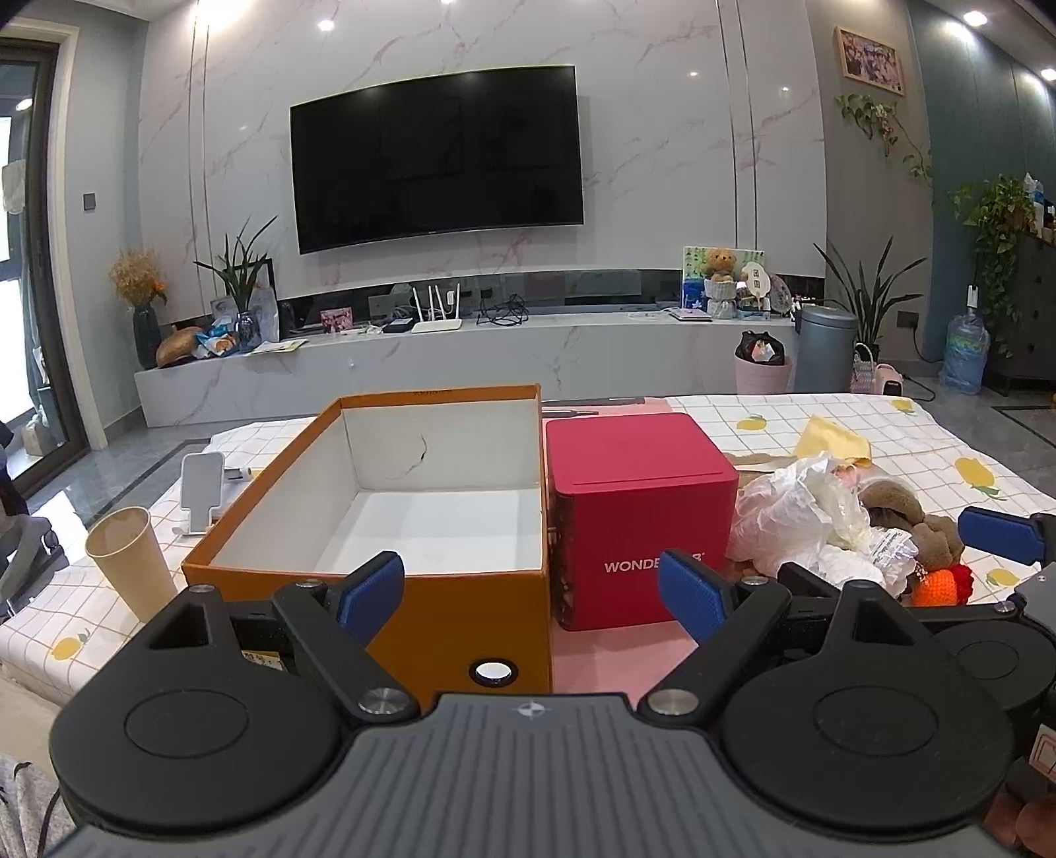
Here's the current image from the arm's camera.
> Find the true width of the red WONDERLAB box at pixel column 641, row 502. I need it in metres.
0.118m
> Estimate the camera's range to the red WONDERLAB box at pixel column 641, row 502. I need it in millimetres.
289mm
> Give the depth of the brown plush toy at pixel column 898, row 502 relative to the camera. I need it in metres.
0.316m
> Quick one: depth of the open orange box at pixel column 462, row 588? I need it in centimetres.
22.2cm
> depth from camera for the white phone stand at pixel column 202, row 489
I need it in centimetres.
45.7cm
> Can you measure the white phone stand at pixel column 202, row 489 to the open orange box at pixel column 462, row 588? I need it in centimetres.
40.6cm
